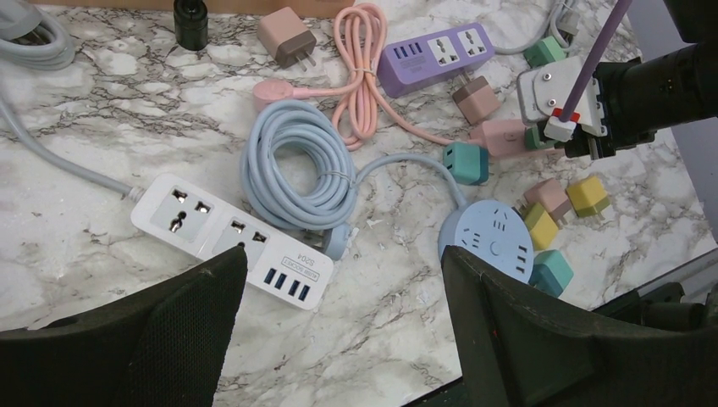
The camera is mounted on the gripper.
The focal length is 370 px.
[request] Would the white power strip lead if the white power strip and the yellow plug @ (587, 192) got reeled in toward the camera together?
[reply] yes
[request] Would pushing the teal plug @ (465, 156) to the left, as seen from the camera, move it toward the yellow plug @ (587, 192)?
[reply] no
[request] If the camera fired its flash, would the yellow plug @ (587, 192) catch less of that light than the white power strip?
[reply] yes
[request] If this photo were turned upside down, would the yellow plug @ (587, 192) show up to the right or left of the white power strip?
[reply] left
[request] If you're looking at the white power strip in the image and want to look at the teal plug @ (465, 156) next, which way do you shift your gaze, left or right?
[reply] right
